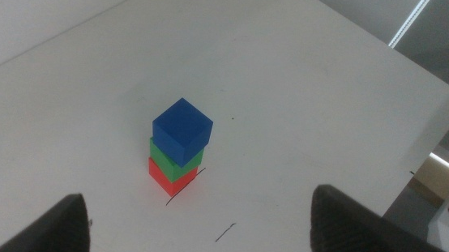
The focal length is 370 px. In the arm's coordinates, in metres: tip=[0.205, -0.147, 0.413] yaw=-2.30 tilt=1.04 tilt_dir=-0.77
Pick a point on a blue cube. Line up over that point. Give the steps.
Blue cube: pixel (183, 130)
Spot straight below the gripper: below the picture
Offset right in the picture ≈ -0.001 m
Offset up in the picture ≈ 0.198 m
Picture right, in the arm's axes = (cos(yaw), sin(yaw)) = (cos(-2.30), sin(-2.30)) = (-0.666, -0.746)
Picture up, in the arm's axes = (-sin(yaw), cos(yaw)) = (0.746, -0.666)
Move = offset right × picture right + offset up × picture up = -0.001 × (-0.666, -0.746) + 0.198 × (0.746, -0.666) = (0.148, -0.131) m
Goal = tip + move = (0.205, -0.147) + (0.148, -0.131) = (0.353, -0.278) m
Distance to move = √(0.148² + (-0.131)²) = 0.198 m
Lined up already (within 0.02 m)? 0.198 ≥ 0.02, so no
